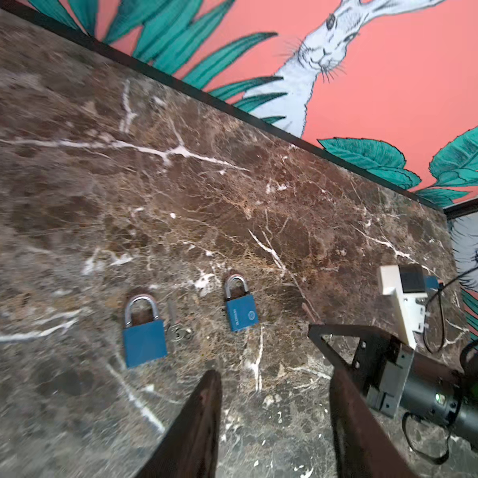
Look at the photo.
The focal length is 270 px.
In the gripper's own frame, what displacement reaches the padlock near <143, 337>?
127 millimeters left, 120 millimeters down, 133 millimeters forward
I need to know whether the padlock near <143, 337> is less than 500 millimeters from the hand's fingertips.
yes
